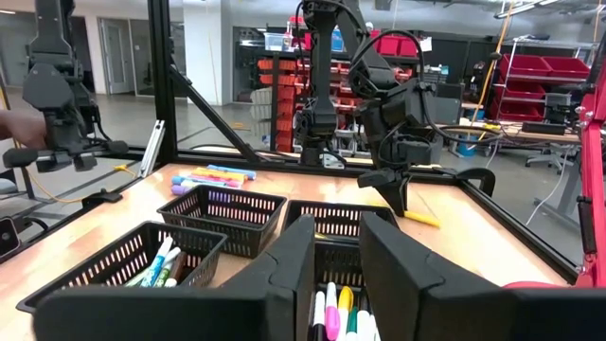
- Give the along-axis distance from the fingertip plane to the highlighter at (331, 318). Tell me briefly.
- Estimated 0.133 metres.
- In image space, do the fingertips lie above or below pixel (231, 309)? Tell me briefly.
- In the frame, the fingertips are above pixel (231, 309).
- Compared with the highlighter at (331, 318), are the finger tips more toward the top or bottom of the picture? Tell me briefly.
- The finger tips are closer to the top edge than the highlighter at (331, 318).
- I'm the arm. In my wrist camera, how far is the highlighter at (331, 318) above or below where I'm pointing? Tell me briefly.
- Estimate: 0.182 metres down.
